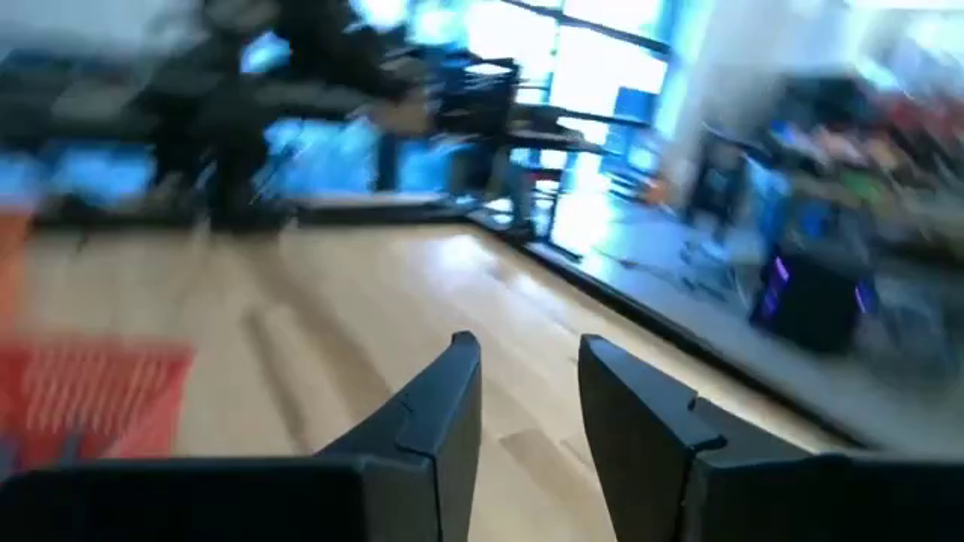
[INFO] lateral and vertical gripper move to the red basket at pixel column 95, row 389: left by 10.0 inches / down by 4.6 inches
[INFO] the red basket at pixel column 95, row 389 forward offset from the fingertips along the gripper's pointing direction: 6.1 inches
